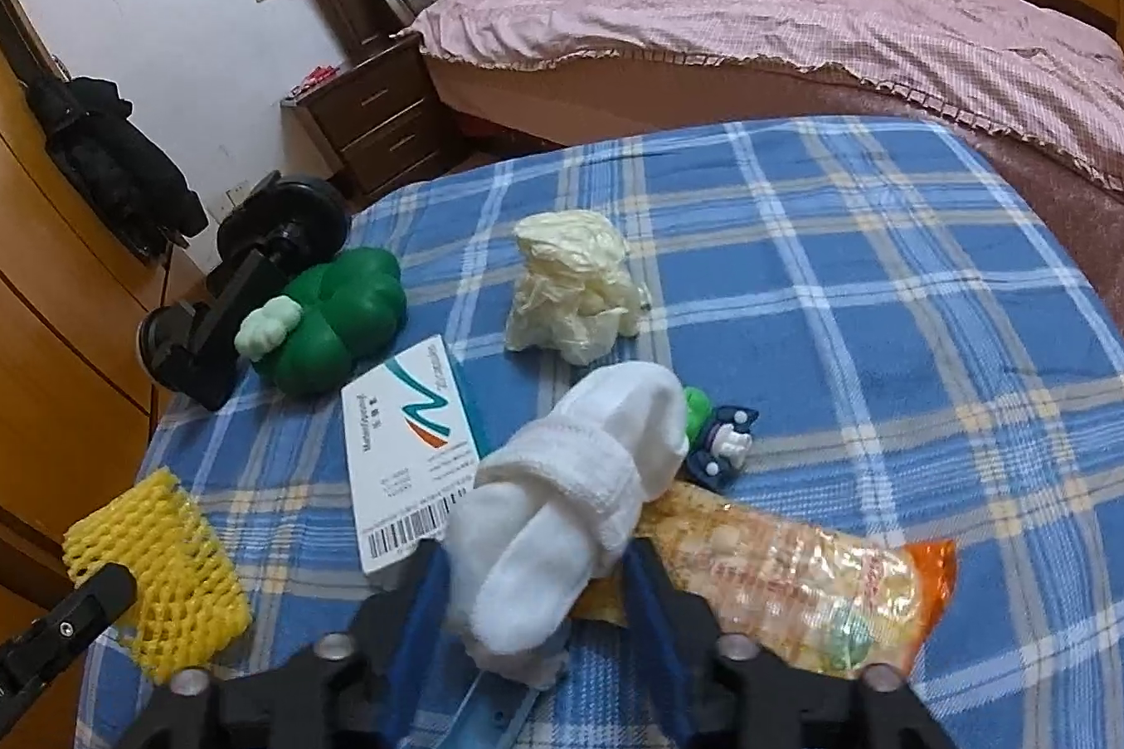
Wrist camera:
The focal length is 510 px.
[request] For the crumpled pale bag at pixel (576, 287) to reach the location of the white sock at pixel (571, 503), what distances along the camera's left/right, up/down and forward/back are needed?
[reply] Left: 7mm, down: 65mm, back: 65mm
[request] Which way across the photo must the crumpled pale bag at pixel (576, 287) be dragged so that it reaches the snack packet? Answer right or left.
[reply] Right
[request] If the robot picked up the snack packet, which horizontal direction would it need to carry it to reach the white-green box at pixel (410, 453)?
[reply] Left
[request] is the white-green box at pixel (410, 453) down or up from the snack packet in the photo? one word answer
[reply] Up
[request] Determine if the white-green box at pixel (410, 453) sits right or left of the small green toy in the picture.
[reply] Left
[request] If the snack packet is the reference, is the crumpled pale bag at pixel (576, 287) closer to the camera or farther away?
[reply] Farther
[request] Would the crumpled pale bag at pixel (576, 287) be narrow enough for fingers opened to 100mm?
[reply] Yep
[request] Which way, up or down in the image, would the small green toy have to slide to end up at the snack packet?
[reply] Down
